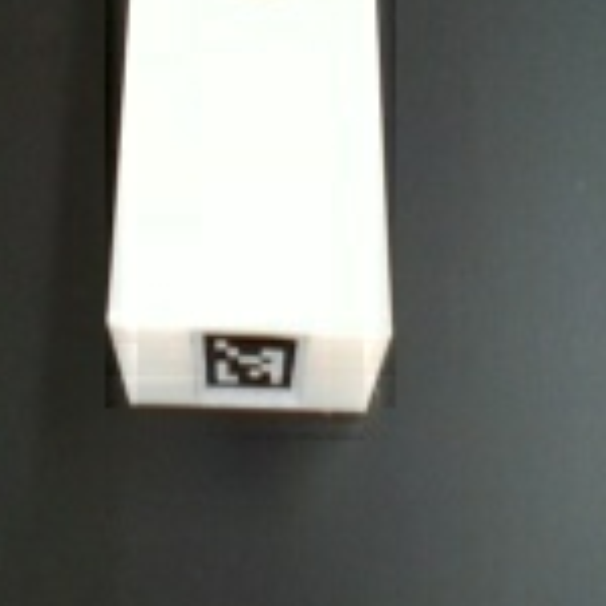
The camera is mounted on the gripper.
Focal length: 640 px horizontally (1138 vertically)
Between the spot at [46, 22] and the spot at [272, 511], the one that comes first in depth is the spot at [272, 511].
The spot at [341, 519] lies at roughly 0.153 meters from the camera.
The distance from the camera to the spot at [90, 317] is 0.158 meters.
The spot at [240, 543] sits 0.150 meters from the camera.
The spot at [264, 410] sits 0.157 meters from the camera.
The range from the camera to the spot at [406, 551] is 0.153 meters.
